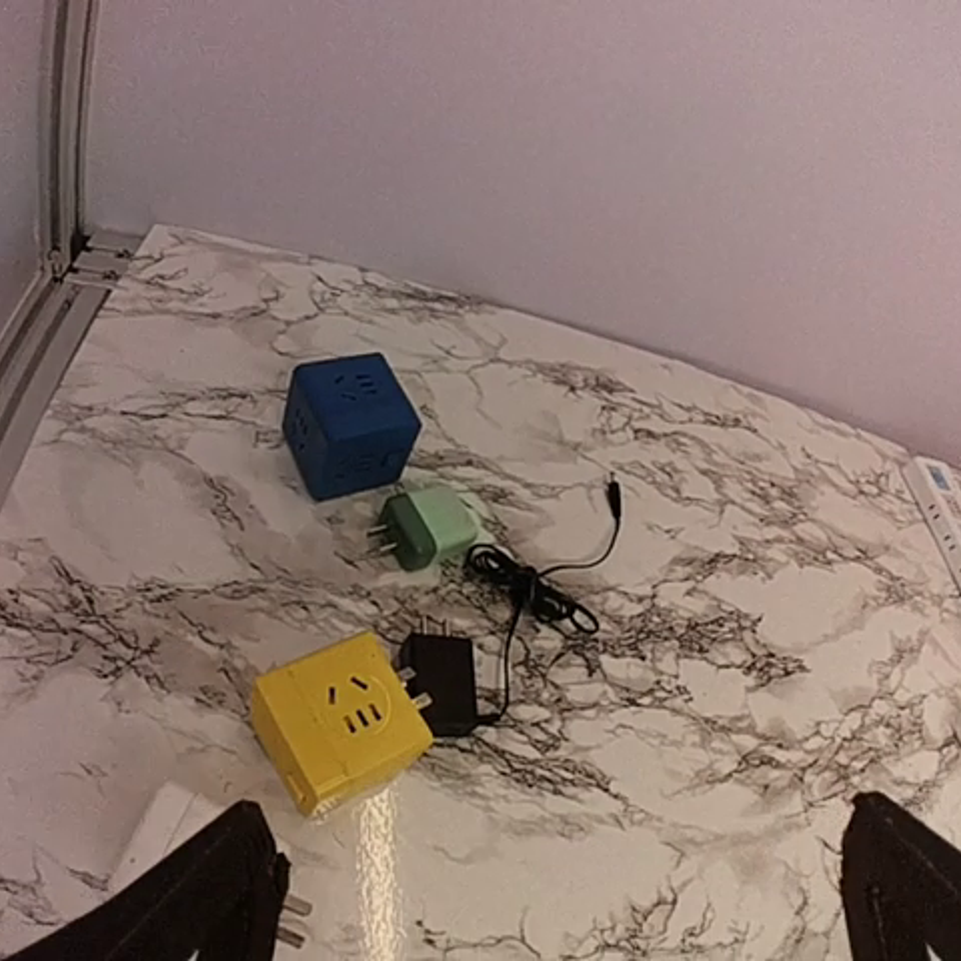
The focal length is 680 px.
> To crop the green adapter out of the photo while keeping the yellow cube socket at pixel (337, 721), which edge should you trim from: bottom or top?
Top.
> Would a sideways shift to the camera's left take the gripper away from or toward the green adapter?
Toward.
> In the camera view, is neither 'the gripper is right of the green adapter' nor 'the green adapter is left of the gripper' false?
Yes.
